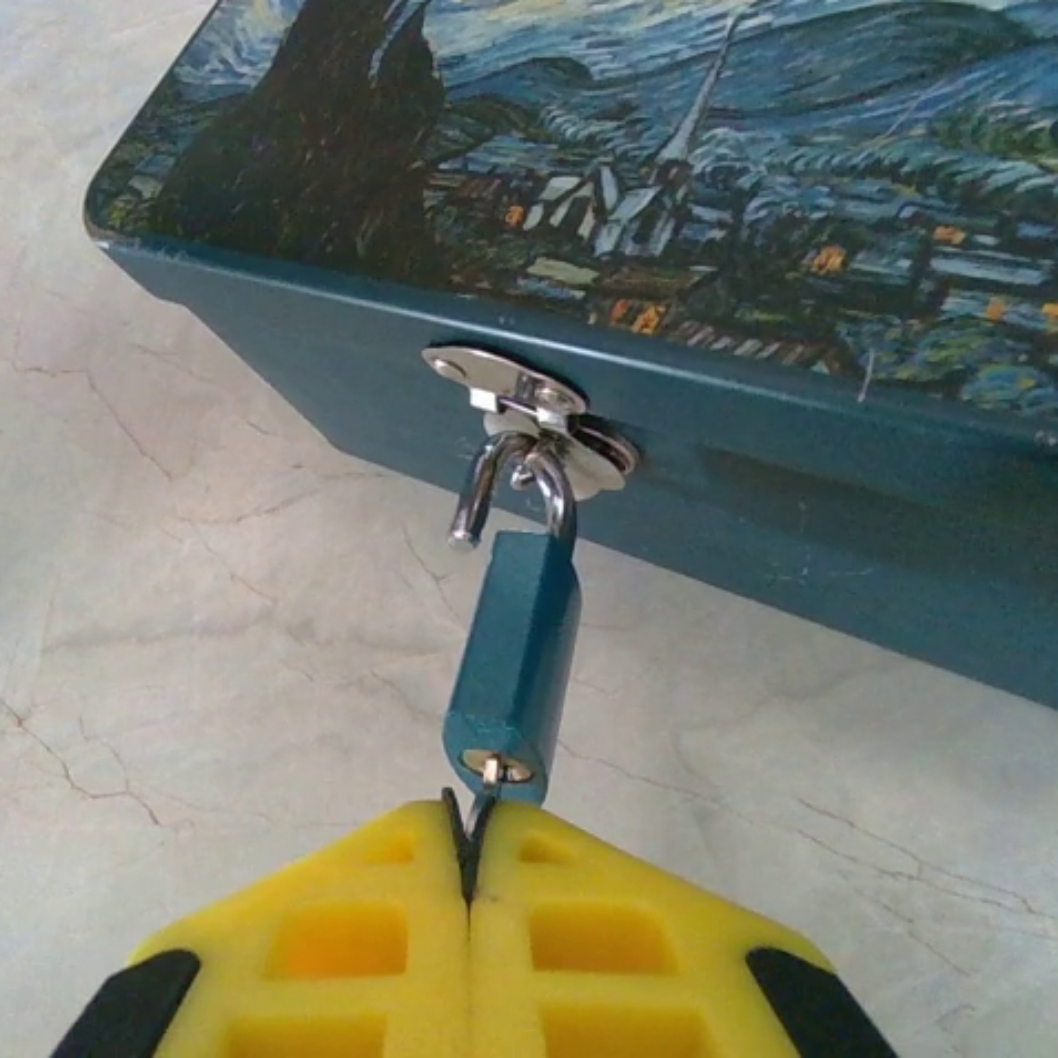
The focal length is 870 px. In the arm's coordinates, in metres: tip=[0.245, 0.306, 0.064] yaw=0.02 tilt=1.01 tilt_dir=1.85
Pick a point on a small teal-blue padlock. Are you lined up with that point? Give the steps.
Small teal-blue padlock: at (513, 679)
Where the gripper would land if lowered straight down: (599, 903)
Error right in the image ~ 0.007 m (as if seen from straight overhead; perspective puts the point's pixel left of the landing spot)
Error up in the image ~ 0.017 m
Image right, in the arm's axes = (cos(yaw), sin(yaw)) = (cos(0.02), sin(0.02)) = (1.000, 0.020)
Image up, in the arm's axes = (-sin(yaw), cos(yaw)) = (-0.020, 1.000)
Move = error right * image right + error up * image up = 0.007 * (1.000, 0.020) + 0.017 * (-0.020, 1.000) = (0.007, 0.017) m
Goal = tip + move = (0.245, 0.306) + (0.007, 0.017) = (0.252, 0.323) m
Distance to move = sqrt(0.007**2 + 0.017**2) = 0.018 m
Lined up (within 0.02 m)? 0.018 < 0.02, so yes
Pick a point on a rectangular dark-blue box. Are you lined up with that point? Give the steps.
Rectangular dark-blue box: at (837, 247)
Where the gripper would land if lowered straight down: (599, 903)
Error right in the image ~ 0.047 m
Error up in the image ~ 0.049 m
Image right, in the arm's axes = (cos(yaw), sin(yaw)) = (cos(0.02), sin(0.02)) = (1.000, 0.020)
Image up, in the arm's axes = (-sin(yaw), cos(yaw)) = (-0.020, 1.000)
Move = error right * image right + error up * image up = 0.047 * (1.000, 0.020) + 0.049 * (-0.020, 1.000) = (0.046, 0.050) m
Goal = tip + move = (0.245, 0.306) + (0.046, 0.050) = (0.291, 0.356) m
Distance to move = sqrt(0.046**2 + 0.050**2) = 0.068 m
Lined up (within 0.02 m)? 0.068 >= 0.02, so no
